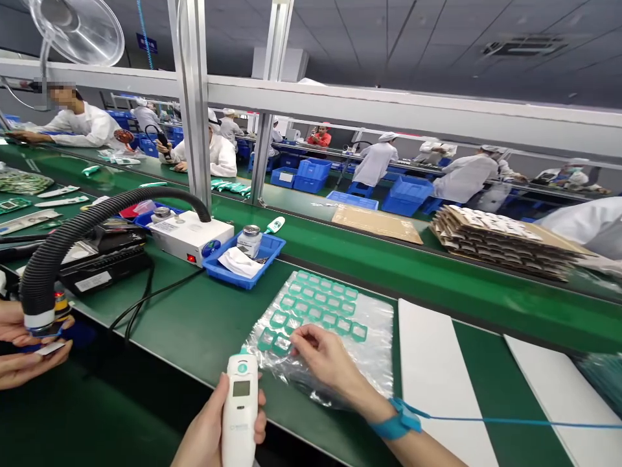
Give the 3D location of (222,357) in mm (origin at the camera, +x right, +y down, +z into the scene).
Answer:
(-147, 276, 321)

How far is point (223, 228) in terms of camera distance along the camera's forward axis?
1.607ft

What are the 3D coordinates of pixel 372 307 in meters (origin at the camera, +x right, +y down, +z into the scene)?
(0.129, 0.215, 0.478)

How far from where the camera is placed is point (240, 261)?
497 millimetres

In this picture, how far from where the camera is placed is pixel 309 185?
3353mm

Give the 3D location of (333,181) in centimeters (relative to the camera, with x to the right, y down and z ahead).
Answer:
(42.1, -141.5, 424.8)

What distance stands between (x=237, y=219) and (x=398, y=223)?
809 millimetres

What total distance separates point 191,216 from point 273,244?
0.821 ft

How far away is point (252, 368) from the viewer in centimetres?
28.4

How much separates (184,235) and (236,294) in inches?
8.51

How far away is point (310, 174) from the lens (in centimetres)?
315.4

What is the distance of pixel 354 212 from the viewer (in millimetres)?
1034

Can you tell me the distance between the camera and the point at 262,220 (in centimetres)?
93.7

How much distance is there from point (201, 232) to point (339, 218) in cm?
60.6

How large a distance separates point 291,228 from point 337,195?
51.23 inches

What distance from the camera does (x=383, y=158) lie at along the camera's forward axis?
3.290m

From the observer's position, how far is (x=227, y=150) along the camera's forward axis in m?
1.202
